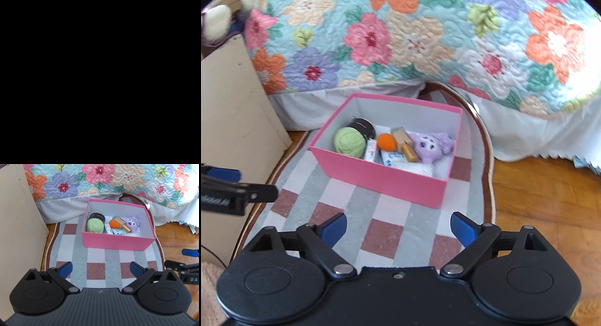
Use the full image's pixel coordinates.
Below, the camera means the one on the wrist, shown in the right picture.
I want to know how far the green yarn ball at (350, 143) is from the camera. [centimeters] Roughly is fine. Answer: Estimated at 40 centimeters.
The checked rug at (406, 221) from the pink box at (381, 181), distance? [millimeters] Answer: approx 94 millimeters
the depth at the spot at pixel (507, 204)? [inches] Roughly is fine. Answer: Roughly 15 inches.
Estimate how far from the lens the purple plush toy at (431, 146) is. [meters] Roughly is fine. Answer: 0.42 meters or so.
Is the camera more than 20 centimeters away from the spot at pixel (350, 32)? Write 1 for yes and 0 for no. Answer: 1
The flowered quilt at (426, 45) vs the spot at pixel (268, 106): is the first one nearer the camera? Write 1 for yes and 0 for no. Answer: 1
